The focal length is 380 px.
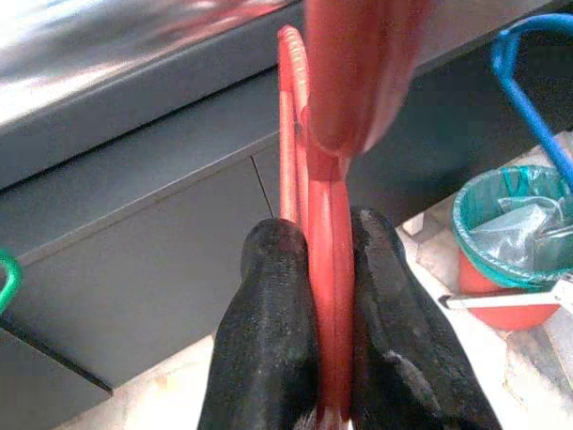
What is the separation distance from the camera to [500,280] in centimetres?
60.8

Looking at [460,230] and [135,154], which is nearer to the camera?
[135,154]

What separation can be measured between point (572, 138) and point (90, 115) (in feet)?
3.915

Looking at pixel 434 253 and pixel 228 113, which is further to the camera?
pixel 434 253

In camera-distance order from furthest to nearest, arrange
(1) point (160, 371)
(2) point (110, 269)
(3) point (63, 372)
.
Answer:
(1) point (160, 371) > (3) point (63, 372) > (2) point (110, 269)

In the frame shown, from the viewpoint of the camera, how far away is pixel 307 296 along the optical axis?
6.6cm

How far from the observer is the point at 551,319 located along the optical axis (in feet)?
2.500

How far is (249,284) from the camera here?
0.223ft

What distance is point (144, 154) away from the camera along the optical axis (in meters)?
0.481

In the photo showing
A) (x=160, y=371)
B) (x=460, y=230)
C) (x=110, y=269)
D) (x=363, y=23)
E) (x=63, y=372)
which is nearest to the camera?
(x=363, y=23)

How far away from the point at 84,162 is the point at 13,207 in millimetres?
93

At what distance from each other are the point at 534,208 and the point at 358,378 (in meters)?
0.751

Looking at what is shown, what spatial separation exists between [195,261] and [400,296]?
1.611 ft

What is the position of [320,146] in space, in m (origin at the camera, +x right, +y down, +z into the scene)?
(0.006, -0.011, 0.062)

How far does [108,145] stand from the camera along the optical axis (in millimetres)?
513

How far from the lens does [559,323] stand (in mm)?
758

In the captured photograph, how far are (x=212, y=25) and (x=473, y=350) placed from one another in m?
0.742

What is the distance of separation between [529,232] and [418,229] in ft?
0.953

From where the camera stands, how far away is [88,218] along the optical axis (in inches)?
16.51

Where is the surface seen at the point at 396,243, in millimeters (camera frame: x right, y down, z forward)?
(22, 6, 78)

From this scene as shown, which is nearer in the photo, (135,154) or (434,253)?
(135,154)

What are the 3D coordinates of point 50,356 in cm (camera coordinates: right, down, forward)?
(-31.6, 18.9, 52.1)

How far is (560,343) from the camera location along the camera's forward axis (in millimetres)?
735
